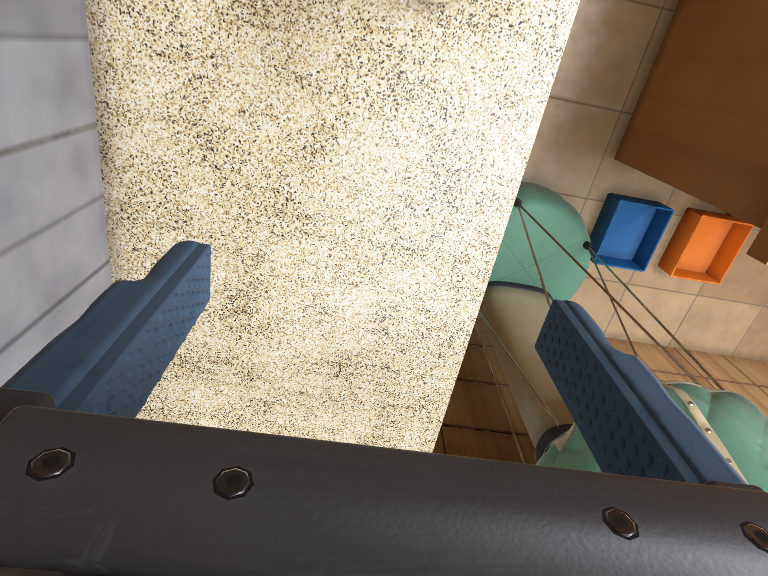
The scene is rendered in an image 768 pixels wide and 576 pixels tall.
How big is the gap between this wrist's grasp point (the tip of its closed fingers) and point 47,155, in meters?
0.68

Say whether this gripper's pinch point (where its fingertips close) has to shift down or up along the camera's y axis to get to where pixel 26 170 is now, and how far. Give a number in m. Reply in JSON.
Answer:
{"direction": "up", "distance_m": 0.153}

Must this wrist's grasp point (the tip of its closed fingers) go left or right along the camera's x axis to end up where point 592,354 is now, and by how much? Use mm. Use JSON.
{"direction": "right", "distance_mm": 57}

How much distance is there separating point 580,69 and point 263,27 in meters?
1.26

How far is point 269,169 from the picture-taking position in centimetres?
79.4

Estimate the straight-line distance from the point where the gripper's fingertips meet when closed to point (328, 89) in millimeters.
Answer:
672

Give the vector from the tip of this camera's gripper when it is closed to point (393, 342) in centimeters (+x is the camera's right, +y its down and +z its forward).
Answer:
(2.0, 11.1, 81.5)

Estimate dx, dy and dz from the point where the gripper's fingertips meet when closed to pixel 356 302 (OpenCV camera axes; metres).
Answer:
(-0.055, 0.025, 0.768)

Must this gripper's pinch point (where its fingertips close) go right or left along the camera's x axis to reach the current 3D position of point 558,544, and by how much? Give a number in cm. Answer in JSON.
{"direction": "right", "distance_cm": 2.2}

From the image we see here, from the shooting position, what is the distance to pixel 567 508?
0.06m

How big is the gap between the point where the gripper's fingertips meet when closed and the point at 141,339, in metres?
0.07

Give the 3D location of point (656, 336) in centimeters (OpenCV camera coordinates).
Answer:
(123.1, 21.9, 208.9)

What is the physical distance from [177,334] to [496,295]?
5.080ft

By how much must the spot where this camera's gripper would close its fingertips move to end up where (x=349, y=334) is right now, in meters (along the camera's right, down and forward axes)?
(-0.071, 0.093, 0.803)

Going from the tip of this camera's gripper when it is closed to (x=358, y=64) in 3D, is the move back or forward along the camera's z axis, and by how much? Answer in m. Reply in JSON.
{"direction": "forward", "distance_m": 0.569}

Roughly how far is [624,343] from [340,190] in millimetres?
1749

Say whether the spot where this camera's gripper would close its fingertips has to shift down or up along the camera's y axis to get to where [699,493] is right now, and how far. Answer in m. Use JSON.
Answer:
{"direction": "down", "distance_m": 0.027}

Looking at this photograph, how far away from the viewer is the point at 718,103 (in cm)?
124.9

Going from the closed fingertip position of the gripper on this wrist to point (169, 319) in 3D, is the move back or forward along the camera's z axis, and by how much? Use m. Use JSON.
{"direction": "back", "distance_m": 0.039}

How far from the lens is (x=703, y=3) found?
1365mm
